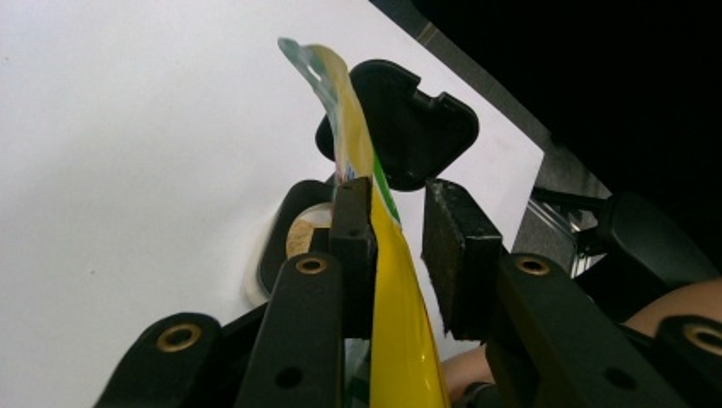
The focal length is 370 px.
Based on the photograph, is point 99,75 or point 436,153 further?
point 99,75

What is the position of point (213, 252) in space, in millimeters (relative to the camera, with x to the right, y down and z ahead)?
(-103, 35, 261)

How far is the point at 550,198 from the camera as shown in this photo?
1305mm

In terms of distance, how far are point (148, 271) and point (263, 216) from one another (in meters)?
0.085

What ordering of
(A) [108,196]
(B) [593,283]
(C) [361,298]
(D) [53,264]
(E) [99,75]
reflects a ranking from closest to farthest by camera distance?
(C) [361,298], (D) [53,264], (A) [108,196], (E) [99,75], (B) [593,283]

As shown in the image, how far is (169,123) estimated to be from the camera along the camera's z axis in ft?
0.912

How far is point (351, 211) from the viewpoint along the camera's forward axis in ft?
0.305

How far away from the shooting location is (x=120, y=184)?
251 mm

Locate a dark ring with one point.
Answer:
(290, 237)

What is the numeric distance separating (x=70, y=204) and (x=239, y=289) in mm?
120

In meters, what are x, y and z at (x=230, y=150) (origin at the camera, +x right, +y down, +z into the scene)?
(-0.101, -0.042, 0.291)

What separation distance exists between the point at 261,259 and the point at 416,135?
106 millimetres

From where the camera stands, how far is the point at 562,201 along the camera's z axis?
1.300 m

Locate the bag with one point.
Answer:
[387,281]

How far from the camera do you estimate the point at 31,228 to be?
0.224 m

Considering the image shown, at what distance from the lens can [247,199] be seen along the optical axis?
11.17 inches

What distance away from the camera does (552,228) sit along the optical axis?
1.310m

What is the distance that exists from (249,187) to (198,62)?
0.117 m

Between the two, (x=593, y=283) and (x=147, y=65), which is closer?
(x=147, y=65)
